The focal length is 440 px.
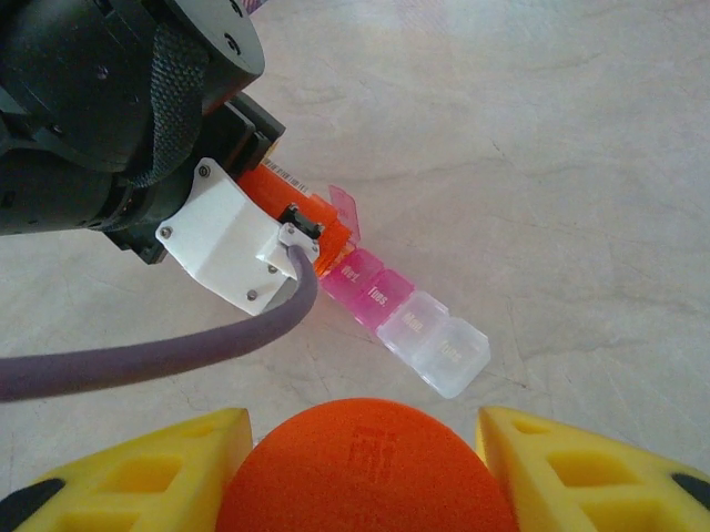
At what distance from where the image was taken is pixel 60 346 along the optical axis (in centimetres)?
37.5

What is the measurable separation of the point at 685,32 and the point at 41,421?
0.610 metres

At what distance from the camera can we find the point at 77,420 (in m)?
0.322

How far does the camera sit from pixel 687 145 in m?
0.300

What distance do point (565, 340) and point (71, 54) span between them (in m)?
0.258

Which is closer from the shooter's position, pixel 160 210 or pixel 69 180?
pixel 69 180

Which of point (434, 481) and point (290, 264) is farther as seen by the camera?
point (290, 264)

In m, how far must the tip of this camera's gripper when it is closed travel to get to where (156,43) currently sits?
0.107

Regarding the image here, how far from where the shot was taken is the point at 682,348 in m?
0.227

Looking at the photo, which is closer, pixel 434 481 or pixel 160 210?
pixel 434 481

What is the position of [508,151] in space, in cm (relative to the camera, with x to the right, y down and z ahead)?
(12.7, -9.3, 34.8)

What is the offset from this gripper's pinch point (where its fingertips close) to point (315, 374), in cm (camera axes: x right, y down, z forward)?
(-2.4, 3.5, 19.2)

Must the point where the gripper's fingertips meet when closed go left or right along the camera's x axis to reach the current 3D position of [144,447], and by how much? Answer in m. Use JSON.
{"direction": "left", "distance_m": 0.036}

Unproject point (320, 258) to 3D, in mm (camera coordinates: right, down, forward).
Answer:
(-18, -5, 259)

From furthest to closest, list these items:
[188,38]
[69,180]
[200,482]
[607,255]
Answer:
1. [607,255]
2. [69,180]
3. [188,38]
4. [200,482]

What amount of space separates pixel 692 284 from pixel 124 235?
32.0 cm

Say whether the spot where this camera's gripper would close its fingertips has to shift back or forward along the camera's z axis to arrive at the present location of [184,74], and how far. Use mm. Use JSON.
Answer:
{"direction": "forward", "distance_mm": 24}

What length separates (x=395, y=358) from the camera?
10.79 inches

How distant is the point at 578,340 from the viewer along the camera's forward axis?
246 millimetres

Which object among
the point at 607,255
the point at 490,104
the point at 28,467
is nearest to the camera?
the point at 607,255

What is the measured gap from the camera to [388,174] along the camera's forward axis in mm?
375

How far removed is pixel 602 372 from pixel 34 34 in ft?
0.899

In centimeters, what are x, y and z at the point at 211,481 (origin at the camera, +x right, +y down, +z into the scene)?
(-2.2, 3.4, 6.8)

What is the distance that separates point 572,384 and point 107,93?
0.807 ft

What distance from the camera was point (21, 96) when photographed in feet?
0.376

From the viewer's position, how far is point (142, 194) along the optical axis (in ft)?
0.609
